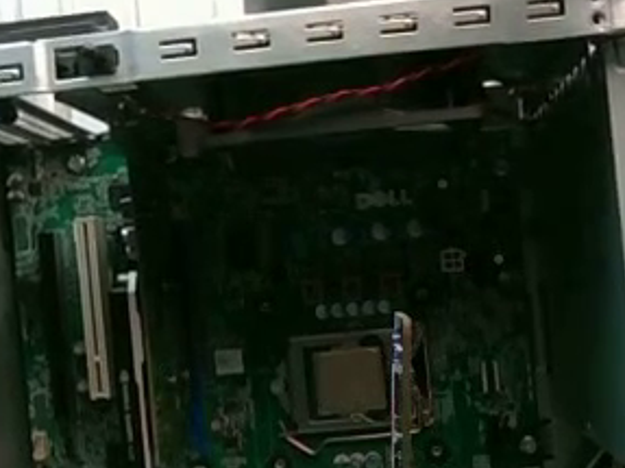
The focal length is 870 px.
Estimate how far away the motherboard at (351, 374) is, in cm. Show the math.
Physical size ≈ 24.2 cm
Edges: (28, 398), (534, 362)
Size in pixels = √((534 − 28)² + (398 − 362)²) = 507 px
Distance = focal length × physical size / size in pixels = 870 × 24.2 / 507 = 41.5 cm
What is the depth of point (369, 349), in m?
0.405
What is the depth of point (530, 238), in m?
0.409
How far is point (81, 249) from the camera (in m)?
0.404
